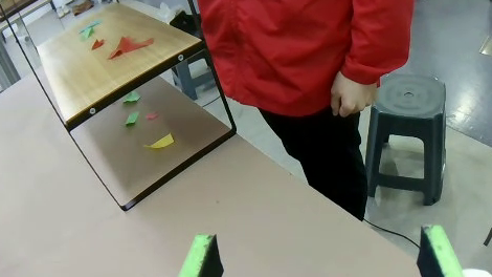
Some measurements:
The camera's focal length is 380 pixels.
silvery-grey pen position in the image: Not in frame.
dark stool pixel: (408, 132)
